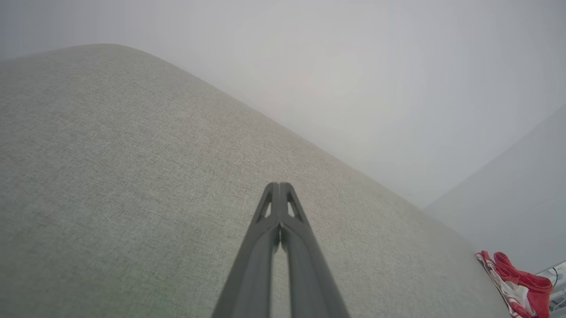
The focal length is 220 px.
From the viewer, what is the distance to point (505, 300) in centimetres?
35.4

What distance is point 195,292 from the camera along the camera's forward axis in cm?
15.7

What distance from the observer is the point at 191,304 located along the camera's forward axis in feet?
0.50

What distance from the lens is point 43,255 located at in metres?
0.13

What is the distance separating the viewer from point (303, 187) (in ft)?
0.97

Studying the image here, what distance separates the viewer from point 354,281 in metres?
0.23

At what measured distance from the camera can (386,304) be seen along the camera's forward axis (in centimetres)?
22.5
